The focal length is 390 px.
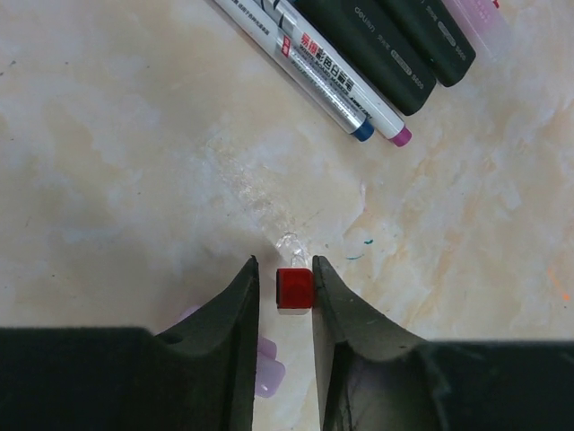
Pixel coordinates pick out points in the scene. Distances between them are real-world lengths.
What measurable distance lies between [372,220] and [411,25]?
0.090 metres

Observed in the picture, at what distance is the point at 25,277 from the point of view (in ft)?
0.430

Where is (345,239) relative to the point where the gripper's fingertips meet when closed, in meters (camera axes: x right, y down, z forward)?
(0.027, -0.008, 0.031)

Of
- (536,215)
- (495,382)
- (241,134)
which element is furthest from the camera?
(536,215)

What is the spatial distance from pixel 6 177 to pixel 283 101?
0.343 feet

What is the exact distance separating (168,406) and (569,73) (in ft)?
0.954

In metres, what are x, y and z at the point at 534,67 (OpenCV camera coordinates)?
(0.145, -0.086, 0.224)

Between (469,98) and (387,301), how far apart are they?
0.381 ft

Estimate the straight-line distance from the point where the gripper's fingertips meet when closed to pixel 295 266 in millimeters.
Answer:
22

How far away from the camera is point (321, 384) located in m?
0.120

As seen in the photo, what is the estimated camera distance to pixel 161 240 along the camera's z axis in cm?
14.8

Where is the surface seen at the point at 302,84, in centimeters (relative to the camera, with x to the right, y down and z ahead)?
(0.7, -5.5, 16.3)

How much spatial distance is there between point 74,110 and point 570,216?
0.282 metres

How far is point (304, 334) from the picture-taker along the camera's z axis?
17.5cm

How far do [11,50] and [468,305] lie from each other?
23.5 cm

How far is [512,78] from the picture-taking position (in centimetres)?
21.7

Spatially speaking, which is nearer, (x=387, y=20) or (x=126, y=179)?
(x=126, y=179)

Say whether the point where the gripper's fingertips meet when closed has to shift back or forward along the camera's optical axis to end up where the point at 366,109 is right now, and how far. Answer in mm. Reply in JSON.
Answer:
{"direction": "forward", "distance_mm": 21}

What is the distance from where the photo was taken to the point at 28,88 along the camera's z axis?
0.420 ft

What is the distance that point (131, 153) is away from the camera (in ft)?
0.465

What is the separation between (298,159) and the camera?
16.8 cm

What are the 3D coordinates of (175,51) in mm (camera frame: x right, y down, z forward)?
(-42, -62, 146)

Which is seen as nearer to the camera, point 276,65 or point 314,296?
point 314,296

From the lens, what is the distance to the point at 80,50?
0.437 feet

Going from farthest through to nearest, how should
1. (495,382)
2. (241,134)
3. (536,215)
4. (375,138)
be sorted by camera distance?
(536,215)
(375,138)
(241,134)
(495,382)

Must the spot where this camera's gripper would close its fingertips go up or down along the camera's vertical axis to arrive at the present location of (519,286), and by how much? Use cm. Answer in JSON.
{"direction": "down", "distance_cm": 2.4}

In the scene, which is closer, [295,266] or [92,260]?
[92,260]
